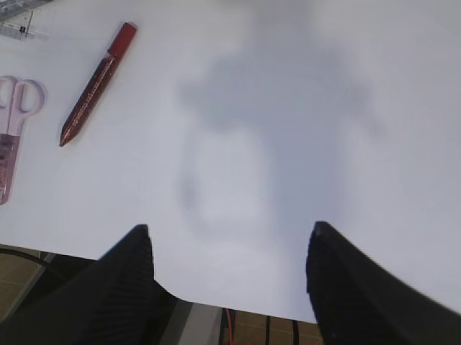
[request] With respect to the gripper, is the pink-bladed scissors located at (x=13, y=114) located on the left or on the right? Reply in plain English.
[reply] Compared with the jaws, the pink-bladed scissors located at (x=13, y=114) is off to the left.
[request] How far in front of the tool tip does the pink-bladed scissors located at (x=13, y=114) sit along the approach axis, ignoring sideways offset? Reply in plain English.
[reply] For the fingertips to be even with the pink-bladed scissors located at (x=13, y=114), the arm must advance 9.1 in.
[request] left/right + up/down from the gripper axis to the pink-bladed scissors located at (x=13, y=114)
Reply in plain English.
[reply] The in-plane displacement from the gripper axis to the pink-bladed scissors located at (x=13, y=114) amounts to 7.9 in to the left and 1.1 in down.
